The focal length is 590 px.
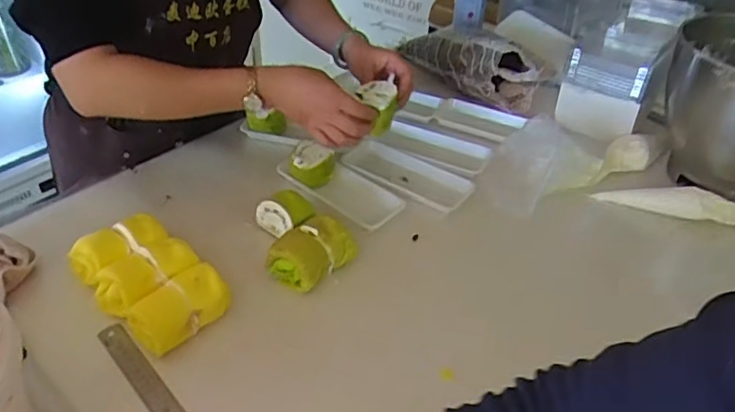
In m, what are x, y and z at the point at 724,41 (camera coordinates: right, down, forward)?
(0.531, -0.247, 0.898)

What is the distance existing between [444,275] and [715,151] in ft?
1.37

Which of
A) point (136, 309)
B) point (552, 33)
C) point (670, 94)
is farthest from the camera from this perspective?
point (552, 33)

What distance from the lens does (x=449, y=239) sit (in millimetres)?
817

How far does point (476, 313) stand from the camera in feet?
2.67

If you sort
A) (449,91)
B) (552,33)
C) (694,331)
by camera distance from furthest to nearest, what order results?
(552,33) > (449,91) > (694,331)

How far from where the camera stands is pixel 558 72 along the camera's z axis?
1.07 metres

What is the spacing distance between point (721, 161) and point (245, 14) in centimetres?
71.4

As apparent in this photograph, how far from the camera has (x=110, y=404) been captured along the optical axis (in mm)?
587

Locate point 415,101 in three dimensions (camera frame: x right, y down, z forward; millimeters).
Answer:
(86, -187, 1056)

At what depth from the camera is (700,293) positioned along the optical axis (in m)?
0.82

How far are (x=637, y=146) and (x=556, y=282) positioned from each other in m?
0.26

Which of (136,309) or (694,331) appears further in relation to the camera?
(136,309)

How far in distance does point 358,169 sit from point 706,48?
55.3 cm

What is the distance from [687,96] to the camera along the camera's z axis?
2.813 feet

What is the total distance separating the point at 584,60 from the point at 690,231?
0.32 metres

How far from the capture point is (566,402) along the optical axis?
0.36m

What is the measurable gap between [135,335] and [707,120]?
812 millimetres

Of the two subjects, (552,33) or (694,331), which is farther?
(552,33)

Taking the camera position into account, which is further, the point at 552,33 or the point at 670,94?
the point at 552,33

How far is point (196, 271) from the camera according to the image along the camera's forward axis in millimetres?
648

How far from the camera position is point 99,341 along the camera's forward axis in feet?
2.12

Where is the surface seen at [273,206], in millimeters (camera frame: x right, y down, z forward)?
(-122, 0, 760)
